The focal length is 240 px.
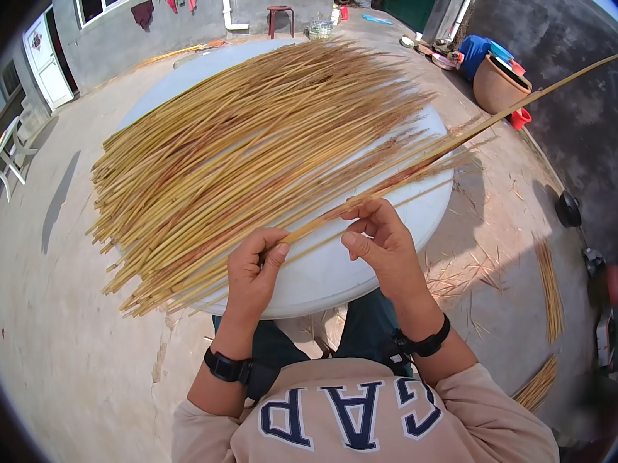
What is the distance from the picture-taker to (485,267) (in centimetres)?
112.6

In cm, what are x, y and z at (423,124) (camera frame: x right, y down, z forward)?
(27.4, -26.3, 48.8)

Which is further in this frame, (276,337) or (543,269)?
(543,269)

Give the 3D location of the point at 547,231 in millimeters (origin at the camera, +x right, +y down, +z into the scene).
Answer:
(2162, 9, 1335)

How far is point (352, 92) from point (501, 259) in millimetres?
1415

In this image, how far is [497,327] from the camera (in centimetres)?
95.4

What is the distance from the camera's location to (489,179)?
1.454 m

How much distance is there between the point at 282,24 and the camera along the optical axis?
2149 millimetres

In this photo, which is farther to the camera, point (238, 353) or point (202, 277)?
point (202, 277)

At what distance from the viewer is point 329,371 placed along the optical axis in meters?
0.378

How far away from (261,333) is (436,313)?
413mm

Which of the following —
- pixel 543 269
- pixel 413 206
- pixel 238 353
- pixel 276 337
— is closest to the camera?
pixel 238 353

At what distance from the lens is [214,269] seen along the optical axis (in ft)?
1.067

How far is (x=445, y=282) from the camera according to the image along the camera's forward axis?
3.475 ft

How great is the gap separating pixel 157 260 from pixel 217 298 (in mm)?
116

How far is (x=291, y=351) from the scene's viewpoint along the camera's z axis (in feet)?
1.639

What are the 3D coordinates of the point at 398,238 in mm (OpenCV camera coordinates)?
(95, 7, 241)

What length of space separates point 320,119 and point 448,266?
1.064 metres

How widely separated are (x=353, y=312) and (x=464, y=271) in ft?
3.000

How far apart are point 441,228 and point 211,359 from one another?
1.268m

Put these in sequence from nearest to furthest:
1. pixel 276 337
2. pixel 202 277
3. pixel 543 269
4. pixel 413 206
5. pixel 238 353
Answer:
pixel 238 353, pixel 202 277, pixel 413 206, pixel 276 337, pixel 543 269

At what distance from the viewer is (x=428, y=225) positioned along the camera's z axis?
0.392 meters
